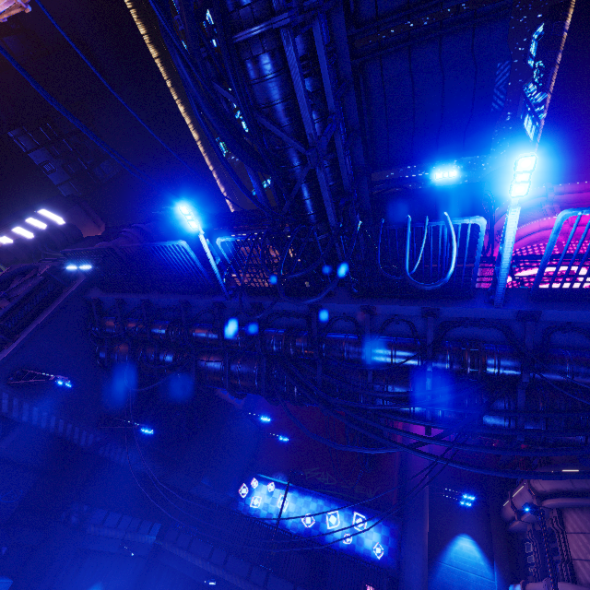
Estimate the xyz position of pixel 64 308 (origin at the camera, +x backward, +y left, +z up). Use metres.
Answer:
(-12.37, 9.64, -0.56)

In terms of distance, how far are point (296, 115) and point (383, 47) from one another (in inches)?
192

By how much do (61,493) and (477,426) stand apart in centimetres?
1858

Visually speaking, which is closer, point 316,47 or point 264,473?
point 316,47

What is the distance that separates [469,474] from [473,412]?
24.8 meters

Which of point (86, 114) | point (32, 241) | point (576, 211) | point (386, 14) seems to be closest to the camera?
point (576, 211)

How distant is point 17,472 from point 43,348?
5.20 meters

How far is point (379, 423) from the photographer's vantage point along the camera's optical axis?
7.45m

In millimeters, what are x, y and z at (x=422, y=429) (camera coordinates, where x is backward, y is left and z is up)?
(-25062, -10847, -11396)

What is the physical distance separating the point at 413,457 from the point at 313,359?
65.8ft

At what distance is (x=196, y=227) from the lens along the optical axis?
826cm

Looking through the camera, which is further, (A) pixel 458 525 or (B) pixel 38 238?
(B) pixel 38 238

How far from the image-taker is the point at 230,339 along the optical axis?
1011 centimetres

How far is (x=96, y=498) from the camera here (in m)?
16.1

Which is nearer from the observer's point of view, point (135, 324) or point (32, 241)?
point (135, 324)

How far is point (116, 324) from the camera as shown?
1189 cm

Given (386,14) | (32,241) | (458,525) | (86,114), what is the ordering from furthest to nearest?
(86,114) → (32,241) → (458,525) → (386,14)

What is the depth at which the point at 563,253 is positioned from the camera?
5.59m

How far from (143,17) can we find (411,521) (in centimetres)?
11442

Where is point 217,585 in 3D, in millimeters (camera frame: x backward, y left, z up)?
(-15141, 3998, -14928)

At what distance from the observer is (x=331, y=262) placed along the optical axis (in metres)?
9.63

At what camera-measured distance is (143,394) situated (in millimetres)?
17484

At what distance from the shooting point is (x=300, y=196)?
27.3ft
